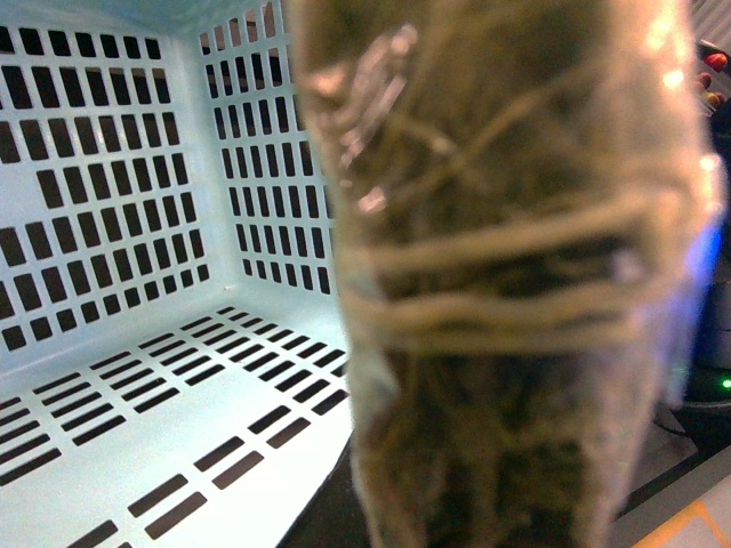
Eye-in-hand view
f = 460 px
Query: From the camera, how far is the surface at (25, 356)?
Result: Around 0.278 meters
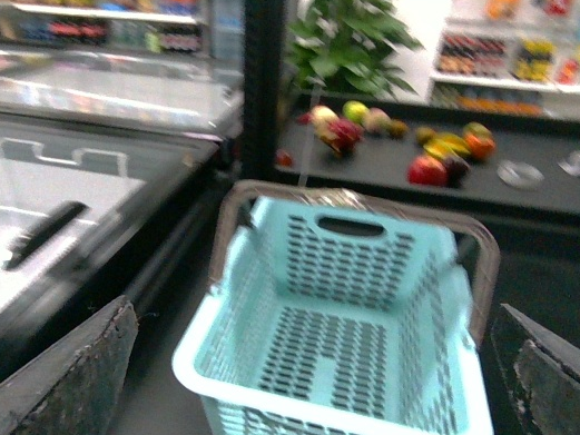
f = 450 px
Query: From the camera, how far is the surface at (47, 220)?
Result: Around 0.652 meters
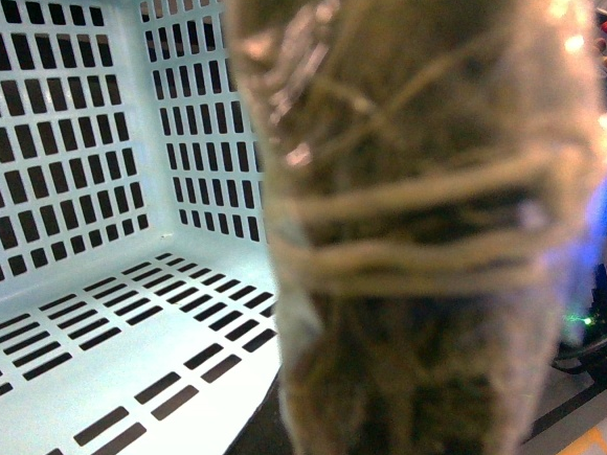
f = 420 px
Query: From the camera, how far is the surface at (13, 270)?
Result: Around 0.289 meters
